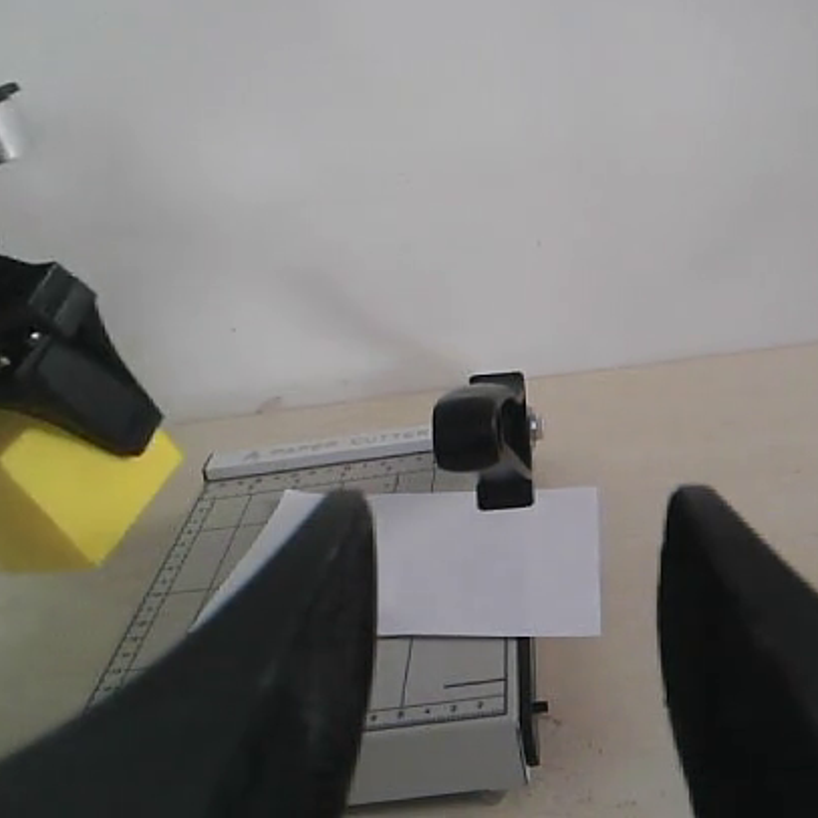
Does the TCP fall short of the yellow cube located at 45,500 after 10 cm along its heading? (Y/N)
Y
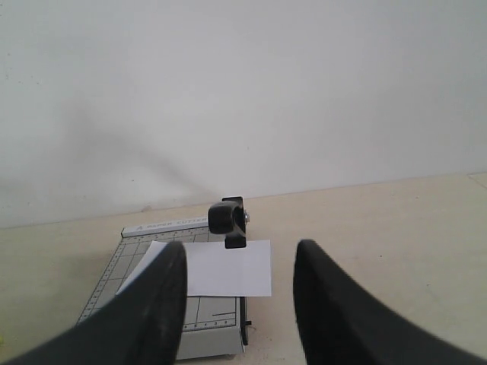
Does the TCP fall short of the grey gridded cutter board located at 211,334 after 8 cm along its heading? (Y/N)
Y
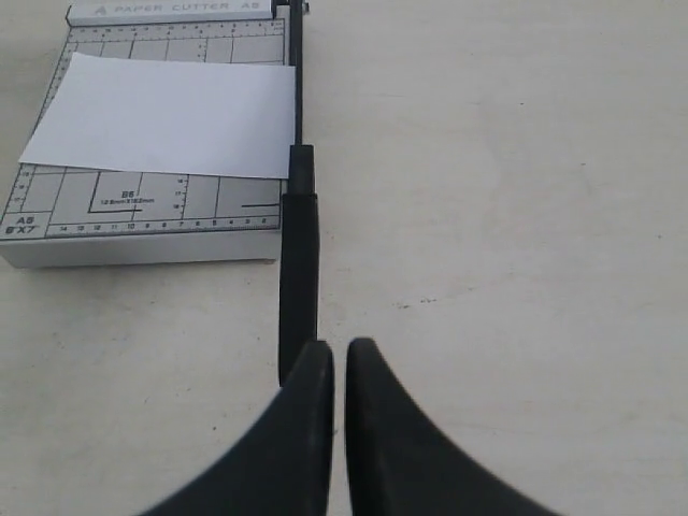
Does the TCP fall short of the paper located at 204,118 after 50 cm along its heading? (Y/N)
N
